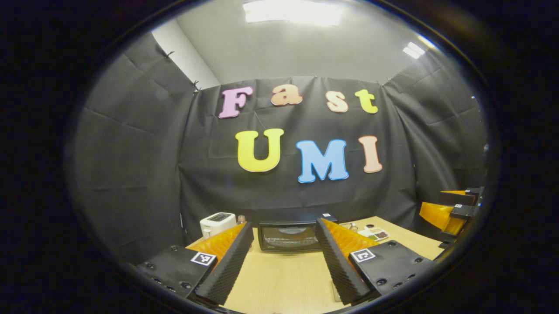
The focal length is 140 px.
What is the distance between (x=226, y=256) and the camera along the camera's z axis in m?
0.07

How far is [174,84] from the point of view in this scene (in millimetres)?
839

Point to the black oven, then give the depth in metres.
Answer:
[288,234], 0.528 metres

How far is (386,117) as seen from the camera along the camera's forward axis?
96.8cm

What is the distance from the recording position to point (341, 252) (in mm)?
74

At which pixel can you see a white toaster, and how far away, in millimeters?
[217,223], 582 millimeters

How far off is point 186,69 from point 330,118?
2068 mm

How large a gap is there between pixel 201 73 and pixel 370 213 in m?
2.99

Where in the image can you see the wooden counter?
(284, 279)

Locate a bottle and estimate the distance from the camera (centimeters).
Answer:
(240, 217), 59.1 centimeters

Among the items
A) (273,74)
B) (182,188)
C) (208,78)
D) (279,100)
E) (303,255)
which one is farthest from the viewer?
(273,74)

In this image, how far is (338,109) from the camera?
101.6 cm

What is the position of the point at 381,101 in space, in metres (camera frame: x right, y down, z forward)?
(1.016, -0.662, 1.001)

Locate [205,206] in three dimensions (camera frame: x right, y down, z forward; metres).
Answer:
(-0.583, 0.419, 0.934)

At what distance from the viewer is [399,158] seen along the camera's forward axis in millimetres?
862

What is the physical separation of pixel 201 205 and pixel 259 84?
4.404 ft

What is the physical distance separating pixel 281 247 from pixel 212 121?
3.832 ft

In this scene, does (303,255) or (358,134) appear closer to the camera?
(303,255)

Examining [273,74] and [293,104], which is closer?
[293,104]

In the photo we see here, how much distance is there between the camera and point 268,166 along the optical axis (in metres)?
0.96

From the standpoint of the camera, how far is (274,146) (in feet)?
3.24
